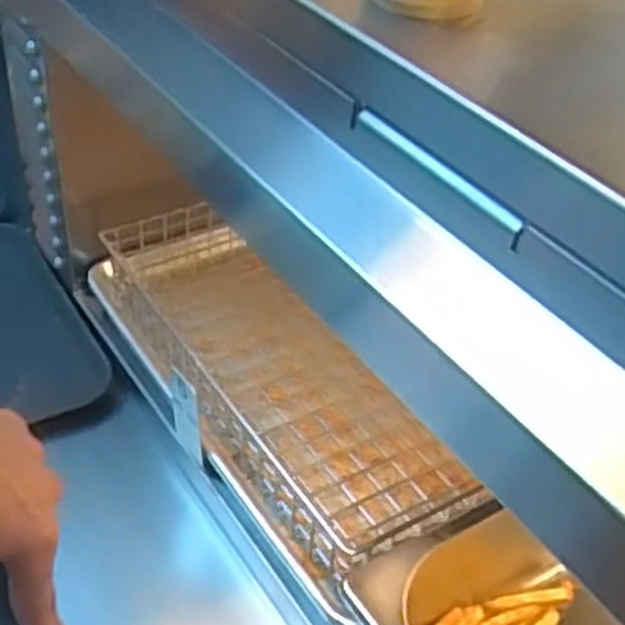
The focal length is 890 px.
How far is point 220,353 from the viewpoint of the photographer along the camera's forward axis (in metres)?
0.786

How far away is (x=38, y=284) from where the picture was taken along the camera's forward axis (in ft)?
2.850

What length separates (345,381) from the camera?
799mm

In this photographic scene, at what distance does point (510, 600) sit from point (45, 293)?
20.28 inches

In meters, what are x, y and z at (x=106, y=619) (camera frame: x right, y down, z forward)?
(-0.203, 0.303, 0.853)

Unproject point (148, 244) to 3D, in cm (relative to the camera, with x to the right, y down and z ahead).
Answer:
(-16.2, -6.6, 86.1)

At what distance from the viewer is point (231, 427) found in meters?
0.702

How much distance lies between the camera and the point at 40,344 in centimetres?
83.5

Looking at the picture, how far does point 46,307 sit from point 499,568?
0.486 metres

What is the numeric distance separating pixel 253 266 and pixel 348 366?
0.525 feet

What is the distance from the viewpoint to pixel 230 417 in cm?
68.7

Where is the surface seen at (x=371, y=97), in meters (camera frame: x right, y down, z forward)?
(0.024, -0.091, 0.386)

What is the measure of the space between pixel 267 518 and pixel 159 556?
0.193 m

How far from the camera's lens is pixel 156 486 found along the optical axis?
30.98 inches

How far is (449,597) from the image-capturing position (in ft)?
2.020

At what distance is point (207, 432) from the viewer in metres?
0.720

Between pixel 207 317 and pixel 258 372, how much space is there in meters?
0.080
